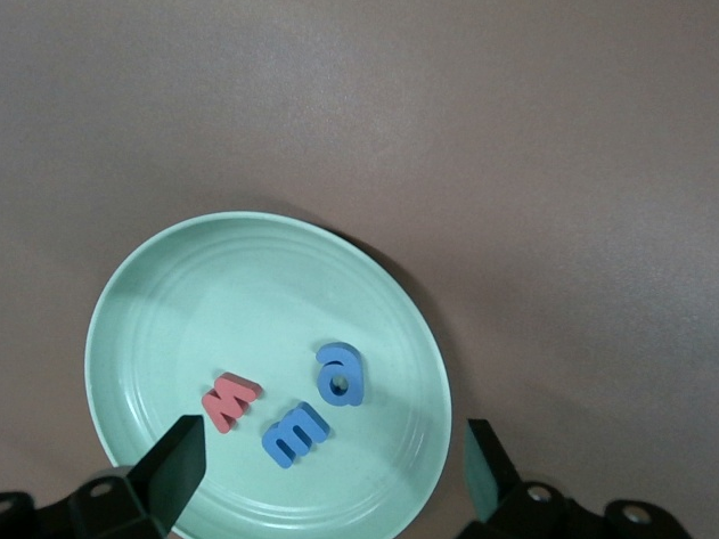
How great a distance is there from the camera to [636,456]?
8.84 inches

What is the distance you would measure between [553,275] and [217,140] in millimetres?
186

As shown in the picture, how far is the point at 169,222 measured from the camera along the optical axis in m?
0.248

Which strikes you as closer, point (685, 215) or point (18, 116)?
point (685, 215)

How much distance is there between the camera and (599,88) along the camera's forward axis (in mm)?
198

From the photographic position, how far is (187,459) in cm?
13.6

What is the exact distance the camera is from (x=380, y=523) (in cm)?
23.3

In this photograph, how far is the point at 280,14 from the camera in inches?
8.55

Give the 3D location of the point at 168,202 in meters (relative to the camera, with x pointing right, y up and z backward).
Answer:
(-0.106, 0.037, -0.246)

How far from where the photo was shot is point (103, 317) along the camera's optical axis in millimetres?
239

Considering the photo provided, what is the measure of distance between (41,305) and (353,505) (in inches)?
8.90

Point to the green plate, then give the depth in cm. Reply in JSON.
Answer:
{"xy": [154, 326], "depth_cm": 25.5}

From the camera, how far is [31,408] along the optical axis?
0.291 m

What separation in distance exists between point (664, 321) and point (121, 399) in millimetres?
296

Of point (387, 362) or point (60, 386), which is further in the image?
point (60, 386)

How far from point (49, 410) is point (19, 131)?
176 mm

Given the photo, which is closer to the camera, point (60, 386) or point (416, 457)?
point (416, 457)

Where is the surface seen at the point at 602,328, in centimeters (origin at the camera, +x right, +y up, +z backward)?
(12.0, -2.9, -21.6)
